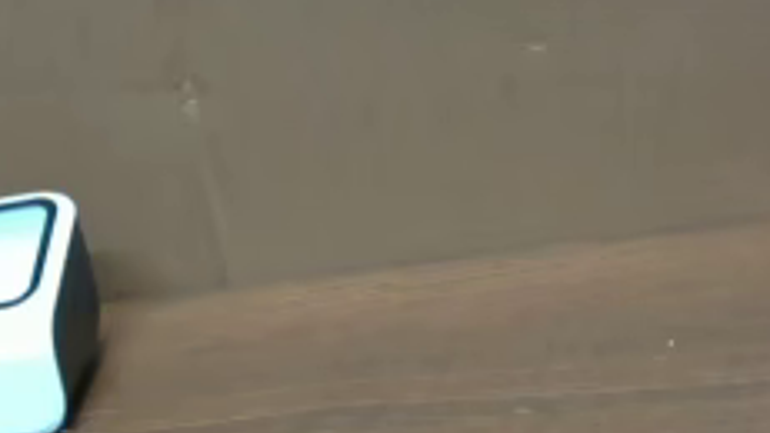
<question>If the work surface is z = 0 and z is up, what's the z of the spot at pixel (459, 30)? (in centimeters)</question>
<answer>12.8 cm</answer>
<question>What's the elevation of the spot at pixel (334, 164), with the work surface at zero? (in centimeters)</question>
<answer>6.5 cm</answer>
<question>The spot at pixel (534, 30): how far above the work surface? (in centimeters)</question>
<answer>12.1 cm</answer>
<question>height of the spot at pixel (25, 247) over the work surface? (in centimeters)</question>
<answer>7.7 cm</answer>
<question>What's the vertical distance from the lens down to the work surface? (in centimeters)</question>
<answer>25.5 cm</answer>
